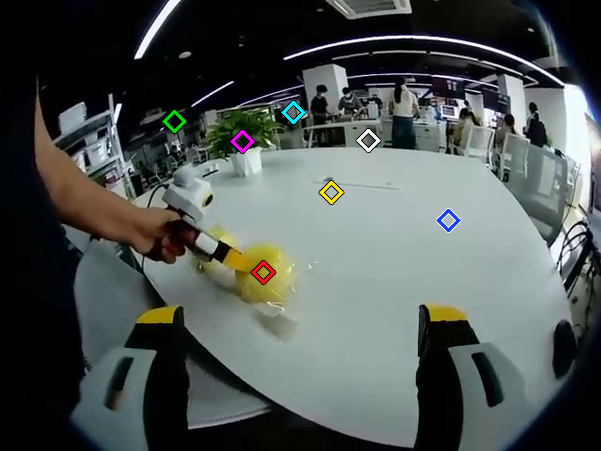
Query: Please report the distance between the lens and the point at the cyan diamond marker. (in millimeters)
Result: 5243
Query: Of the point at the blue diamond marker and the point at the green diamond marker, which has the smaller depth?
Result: point at the blue diamond marker
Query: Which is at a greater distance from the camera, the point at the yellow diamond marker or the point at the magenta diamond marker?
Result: point at the magenta diamond marker
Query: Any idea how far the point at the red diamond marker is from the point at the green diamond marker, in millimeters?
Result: 6234
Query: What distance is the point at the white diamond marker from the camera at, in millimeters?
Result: 2939
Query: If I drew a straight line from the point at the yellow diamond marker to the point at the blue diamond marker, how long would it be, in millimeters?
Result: 352
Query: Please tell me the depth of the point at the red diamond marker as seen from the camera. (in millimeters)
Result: 273
